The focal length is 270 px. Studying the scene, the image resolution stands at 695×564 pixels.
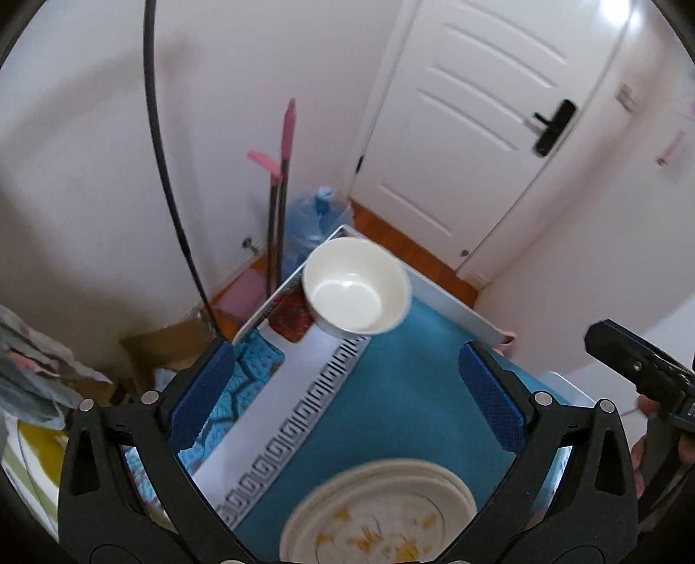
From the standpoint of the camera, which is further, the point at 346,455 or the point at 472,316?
the point at 472,316

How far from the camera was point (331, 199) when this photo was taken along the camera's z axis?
0.922m

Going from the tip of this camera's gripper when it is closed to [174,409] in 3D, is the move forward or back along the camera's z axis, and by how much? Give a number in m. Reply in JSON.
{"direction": "back", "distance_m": 0.071}

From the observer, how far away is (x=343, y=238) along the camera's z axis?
292 millimetres

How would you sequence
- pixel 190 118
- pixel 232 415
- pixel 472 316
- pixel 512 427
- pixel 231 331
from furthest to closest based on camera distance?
1. pixel 231 331
2. pixel 190 118
3. pixel 472 316
4. pixel 232 415
5. pixel 512 427

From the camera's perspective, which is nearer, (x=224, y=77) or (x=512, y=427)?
(x=512, y=427)

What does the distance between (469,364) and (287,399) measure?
8.12 inches

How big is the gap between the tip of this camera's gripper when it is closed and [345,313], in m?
0.164

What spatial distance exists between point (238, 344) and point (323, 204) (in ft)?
2.451

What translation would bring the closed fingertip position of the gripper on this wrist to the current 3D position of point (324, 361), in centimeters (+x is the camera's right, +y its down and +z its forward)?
(-2.3, 6.2, 14.8)

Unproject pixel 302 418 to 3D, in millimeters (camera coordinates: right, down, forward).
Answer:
(-43, 148, 239)

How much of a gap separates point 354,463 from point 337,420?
52 millimetres

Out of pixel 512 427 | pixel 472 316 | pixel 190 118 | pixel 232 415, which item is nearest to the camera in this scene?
pixel 512 427

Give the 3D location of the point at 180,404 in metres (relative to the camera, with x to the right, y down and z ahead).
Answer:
(-0.050, 0.040, 0.062)

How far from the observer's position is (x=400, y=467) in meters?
0.203

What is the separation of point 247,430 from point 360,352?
0.151 meters

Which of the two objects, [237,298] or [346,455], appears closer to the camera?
[346,455]

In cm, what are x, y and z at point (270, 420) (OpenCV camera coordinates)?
(-7.5, 14.7, 22.9)

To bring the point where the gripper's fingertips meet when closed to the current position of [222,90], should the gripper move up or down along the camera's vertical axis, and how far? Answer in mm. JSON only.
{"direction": "up", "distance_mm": 454}

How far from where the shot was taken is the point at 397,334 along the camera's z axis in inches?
12.38

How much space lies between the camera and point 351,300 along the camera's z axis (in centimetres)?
30.6

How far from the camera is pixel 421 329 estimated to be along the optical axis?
0.323 meters

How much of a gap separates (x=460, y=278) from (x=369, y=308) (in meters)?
1.302

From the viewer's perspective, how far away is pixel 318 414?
246mm

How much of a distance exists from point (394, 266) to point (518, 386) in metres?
0.243

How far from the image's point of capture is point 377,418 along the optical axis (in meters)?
0.254

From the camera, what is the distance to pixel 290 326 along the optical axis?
0.935 feet
